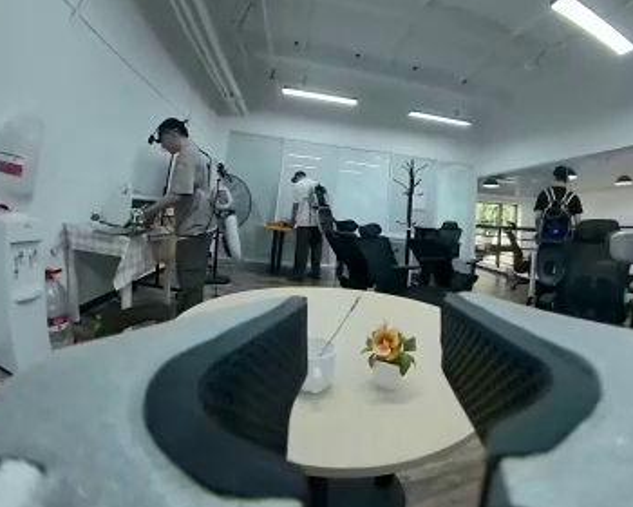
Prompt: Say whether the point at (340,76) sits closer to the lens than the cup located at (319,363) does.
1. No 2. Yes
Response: 1.

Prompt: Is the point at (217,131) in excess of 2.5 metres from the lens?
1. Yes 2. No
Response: 1.

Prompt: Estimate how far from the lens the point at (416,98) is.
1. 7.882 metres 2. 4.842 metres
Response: 2.

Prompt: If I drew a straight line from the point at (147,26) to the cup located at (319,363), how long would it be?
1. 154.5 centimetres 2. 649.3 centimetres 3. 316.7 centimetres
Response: 3.

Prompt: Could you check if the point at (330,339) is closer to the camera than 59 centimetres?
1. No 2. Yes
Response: 1.

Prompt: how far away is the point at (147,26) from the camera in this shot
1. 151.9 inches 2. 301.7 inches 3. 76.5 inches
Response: 3.

